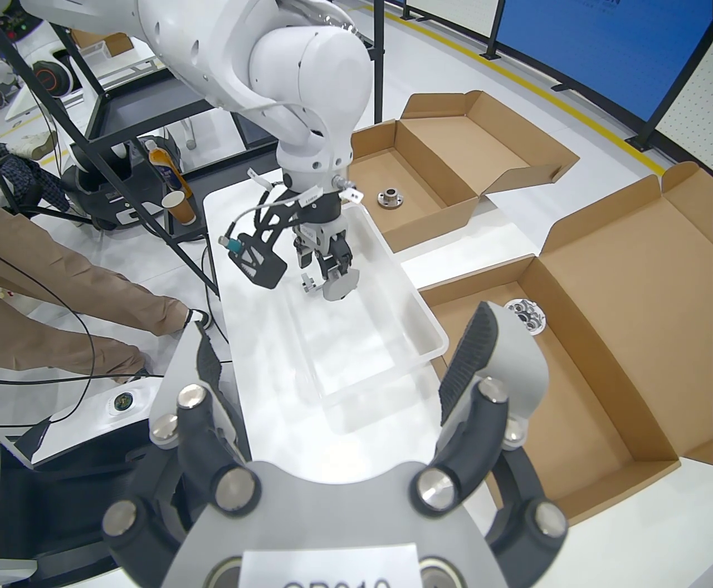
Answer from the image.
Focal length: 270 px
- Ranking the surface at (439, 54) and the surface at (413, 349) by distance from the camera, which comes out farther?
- The surface at (439, 54)
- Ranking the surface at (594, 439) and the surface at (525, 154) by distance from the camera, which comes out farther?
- The surface at (525, 154)
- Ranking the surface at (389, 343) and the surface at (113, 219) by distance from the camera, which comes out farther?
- The surface at (113, 219)
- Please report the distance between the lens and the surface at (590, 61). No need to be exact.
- 1416 mm
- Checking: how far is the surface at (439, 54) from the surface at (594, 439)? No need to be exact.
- 2823 mm
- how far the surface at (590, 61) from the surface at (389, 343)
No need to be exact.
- 2261 mm
